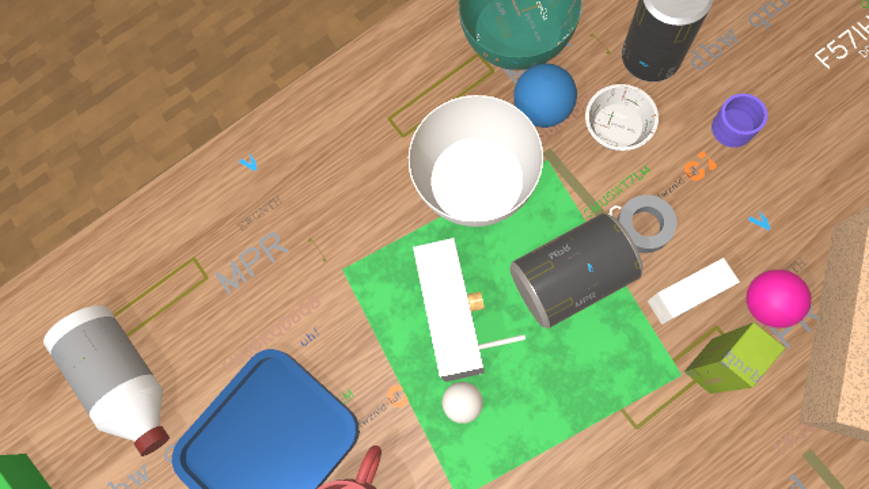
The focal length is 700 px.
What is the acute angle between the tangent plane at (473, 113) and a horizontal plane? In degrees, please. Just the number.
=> 77
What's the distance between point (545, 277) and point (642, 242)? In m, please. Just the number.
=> 0.127
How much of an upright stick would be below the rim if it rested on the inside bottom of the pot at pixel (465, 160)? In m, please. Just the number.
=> 0.066
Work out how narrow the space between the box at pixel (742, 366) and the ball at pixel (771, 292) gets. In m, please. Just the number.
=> 0.037
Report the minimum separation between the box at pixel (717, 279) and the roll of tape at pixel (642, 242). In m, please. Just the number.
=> 0.040
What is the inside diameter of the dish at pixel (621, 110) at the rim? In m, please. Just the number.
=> 0.068
